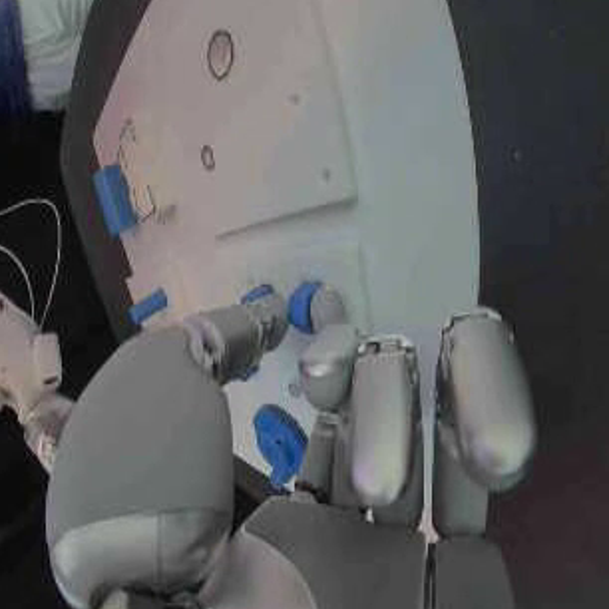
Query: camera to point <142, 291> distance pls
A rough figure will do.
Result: 302 millimeters
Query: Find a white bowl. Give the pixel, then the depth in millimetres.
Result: This photo doesn't show any white bowl.
